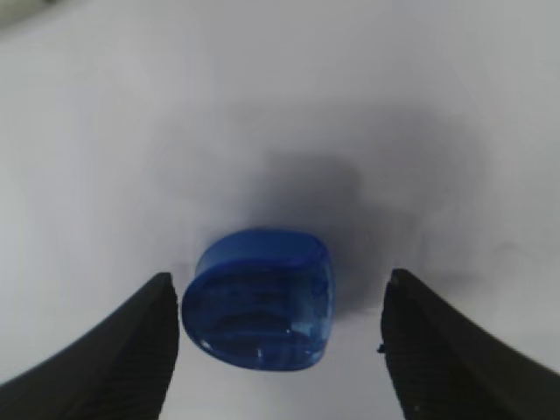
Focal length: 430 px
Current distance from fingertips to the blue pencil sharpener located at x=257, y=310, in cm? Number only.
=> 0.9
